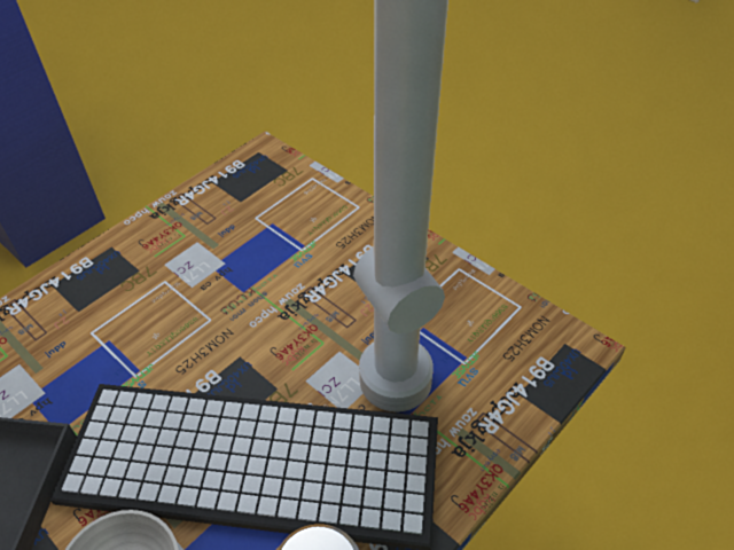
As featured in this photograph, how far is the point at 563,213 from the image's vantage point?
1.910 metres

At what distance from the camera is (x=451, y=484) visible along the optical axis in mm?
669

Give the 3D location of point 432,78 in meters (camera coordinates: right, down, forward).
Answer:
(0.042, -0.126, 0.449)

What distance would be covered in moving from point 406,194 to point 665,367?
4.165 ft

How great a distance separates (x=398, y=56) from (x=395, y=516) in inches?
15.93

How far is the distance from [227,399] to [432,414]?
8.34 inches

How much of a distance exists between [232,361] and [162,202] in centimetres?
29.0

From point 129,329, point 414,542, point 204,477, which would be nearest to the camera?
point 414,542

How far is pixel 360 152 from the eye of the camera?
209.7 centimetres

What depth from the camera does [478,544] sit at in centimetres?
132.4

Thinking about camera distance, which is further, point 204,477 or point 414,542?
point 204,477

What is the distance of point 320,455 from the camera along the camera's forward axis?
2.201 feet

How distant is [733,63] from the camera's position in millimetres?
2369

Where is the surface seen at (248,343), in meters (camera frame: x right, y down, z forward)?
(-0.134, 0.077, 0.780)

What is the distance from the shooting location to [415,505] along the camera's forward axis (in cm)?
63.7

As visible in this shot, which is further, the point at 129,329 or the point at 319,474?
the point at 129,329

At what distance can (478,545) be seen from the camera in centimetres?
132.3

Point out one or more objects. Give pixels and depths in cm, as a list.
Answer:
- keyboard [255,464]: 66.5 cm
